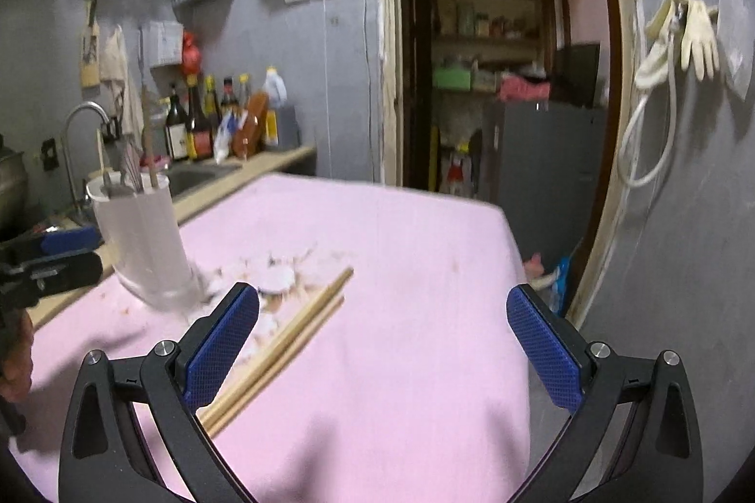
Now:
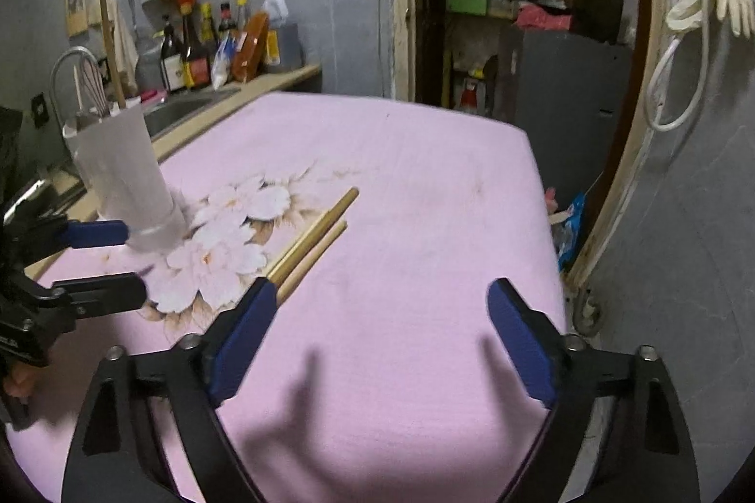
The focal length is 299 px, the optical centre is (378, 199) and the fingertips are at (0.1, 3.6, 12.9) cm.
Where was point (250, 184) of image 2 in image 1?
[259, 261]
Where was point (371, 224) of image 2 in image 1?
[364, 298]
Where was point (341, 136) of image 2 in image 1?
[337, 220]
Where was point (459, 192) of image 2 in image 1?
[440, 270]
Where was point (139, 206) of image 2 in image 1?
[161, 269]
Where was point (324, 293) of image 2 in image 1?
[326, 357]
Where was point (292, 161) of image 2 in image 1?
[295, 242]
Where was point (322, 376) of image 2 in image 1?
[326, 439]
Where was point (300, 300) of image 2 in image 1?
[305, 363]
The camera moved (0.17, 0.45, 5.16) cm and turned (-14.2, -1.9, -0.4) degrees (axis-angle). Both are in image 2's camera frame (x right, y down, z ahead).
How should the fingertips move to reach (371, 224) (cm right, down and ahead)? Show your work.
In image 1: (364, 298)
Lens distortion: small
Without the rotation = (364, 298) rotated by (14.2, 1.9, 0.4) degrees = (374, 220)
Disparity in y = 220 - 224 = -4 px, too small to triangulate
Depth by eye ≈ 23.8 cm
Right of the camera = (x - centre x) · depth / focal length = (371 - 378) · 23.8 / 299 = -0.6 cm
Down from the camera = (y - centre y) · depth / focal length = (224 - 199) · 23.8 / 299 = 2.0 cm
Offset = (right, down, depth) - fingertips = (-0.6, 2.0, 23.8) - (0.1, 3.6, 12.9) = (-0.7, -1.6, 10.9) cm
Would the fingertips close on that exact spot? no
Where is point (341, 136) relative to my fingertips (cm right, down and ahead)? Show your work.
In image 1: (337, 220)
Lens distortion: small
Without the rotation = (337, 220) rotated by (14.2, 1.9, 0.4) degrees = (347, 145)
Disparity in y = 145 - 136 = 9 px, too small to triangulate
Depth by eye ≈ 36.2 cm
Right of the camera ≈ -4.6 cm
Down from the camera ≈ -7.9 cm
Offset = (right, down, depth) - fingertips = (-4.6, -7.9, 36.2) - (0.1, 3.6, 12.9) = (-4.7, -11.5, 23.3) cm
Would the fingertips close on that exact spot? no
